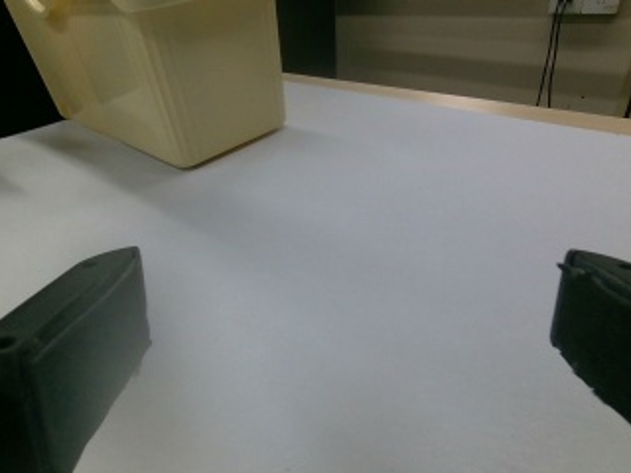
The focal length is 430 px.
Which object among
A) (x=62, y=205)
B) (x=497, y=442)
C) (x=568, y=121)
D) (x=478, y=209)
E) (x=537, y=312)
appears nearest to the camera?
(x=497, y=442)

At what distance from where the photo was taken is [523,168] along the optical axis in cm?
33.2

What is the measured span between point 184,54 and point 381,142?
7.34 inches

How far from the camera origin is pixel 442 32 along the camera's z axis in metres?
1.444

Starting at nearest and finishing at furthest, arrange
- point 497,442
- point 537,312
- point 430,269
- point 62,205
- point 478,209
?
point 497,442
point 537,312
point 430,269
point 478,209
point 62,205

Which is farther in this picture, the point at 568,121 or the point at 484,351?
the point at 568,121

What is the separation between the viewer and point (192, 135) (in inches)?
14.77

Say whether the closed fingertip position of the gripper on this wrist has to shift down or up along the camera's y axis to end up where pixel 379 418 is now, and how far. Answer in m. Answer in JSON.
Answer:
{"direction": "down", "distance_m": 0.067}

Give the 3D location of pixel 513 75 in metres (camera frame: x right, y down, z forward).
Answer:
(0.639, -0.519, 1.382)

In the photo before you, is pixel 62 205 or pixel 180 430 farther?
pixel 62 205

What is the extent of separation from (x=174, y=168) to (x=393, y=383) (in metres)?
0.300

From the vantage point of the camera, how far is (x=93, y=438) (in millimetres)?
177

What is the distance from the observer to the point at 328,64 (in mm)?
1519

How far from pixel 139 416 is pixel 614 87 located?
1.499 metres

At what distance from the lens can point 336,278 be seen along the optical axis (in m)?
0.246

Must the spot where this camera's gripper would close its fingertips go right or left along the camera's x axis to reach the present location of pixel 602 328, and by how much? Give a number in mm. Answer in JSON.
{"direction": "right", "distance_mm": 43}

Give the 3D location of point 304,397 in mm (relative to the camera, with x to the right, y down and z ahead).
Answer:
(-5, 69, 184)

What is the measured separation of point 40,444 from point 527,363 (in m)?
0.184

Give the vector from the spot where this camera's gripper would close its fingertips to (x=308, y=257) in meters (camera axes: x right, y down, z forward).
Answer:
(-0.012, 0.006, 0.153)

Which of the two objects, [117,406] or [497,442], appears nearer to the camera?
[497,442]

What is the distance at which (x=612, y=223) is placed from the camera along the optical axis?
0.263m

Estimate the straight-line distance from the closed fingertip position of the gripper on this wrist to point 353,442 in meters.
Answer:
0.090

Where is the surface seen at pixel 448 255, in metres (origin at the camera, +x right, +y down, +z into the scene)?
(0.079, 0.011, 0.254)

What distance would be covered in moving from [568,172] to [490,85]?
4.195ft

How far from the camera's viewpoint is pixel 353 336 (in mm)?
210

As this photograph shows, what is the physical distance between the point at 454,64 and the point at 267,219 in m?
1.401

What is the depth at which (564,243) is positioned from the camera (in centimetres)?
25.1
